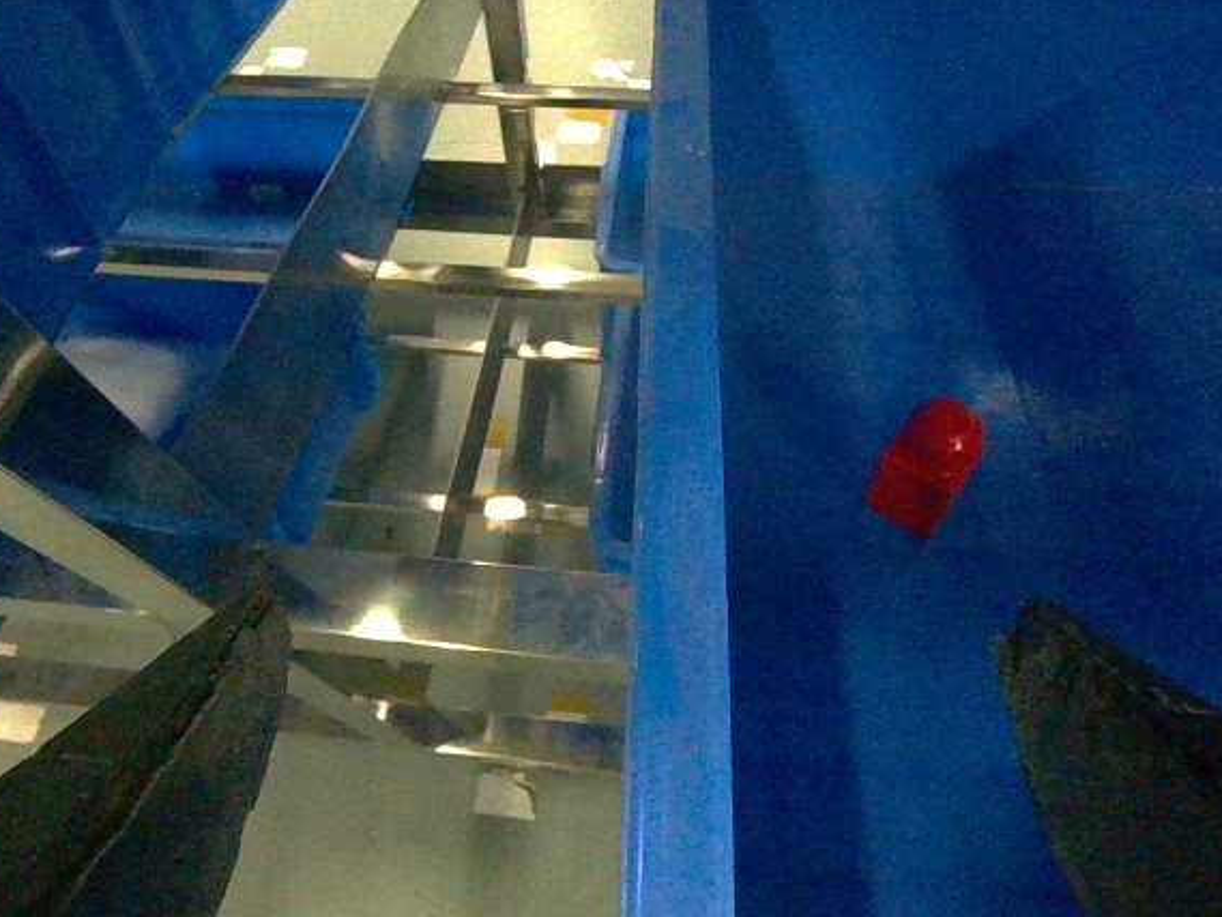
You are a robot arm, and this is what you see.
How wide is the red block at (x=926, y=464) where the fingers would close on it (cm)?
3.1

